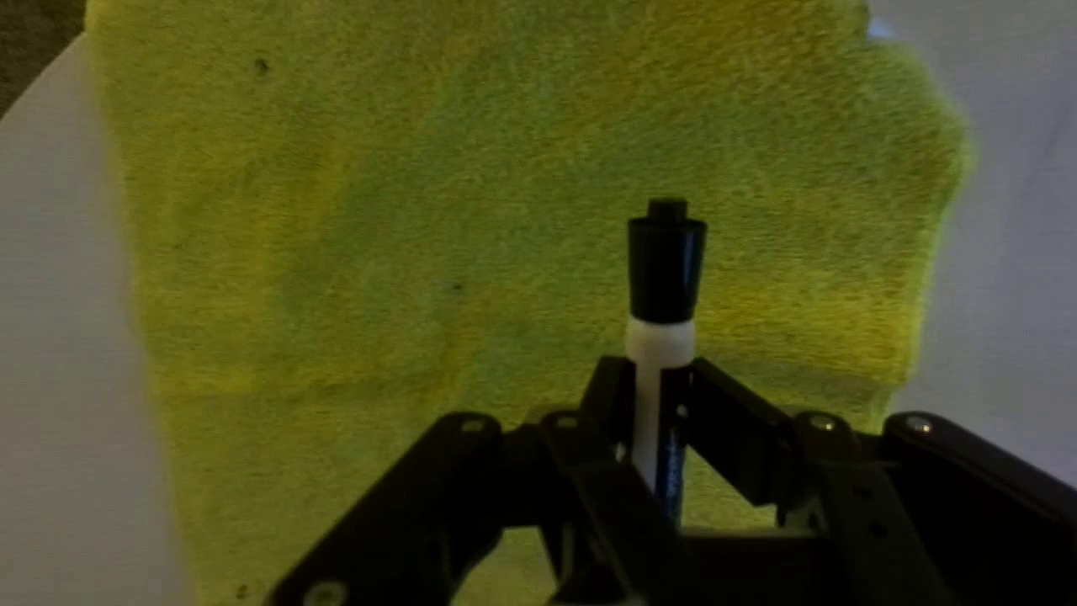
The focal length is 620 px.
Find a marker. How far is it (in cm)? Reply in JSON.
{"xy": [667, 236], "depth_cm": 14.1}
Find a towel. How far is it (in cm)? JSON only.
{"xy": [394, 158], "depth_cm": 23.2}
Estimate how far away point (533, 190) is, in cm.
22.4
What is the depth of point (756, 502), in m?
0.108
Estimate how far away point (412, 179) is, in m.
0.233
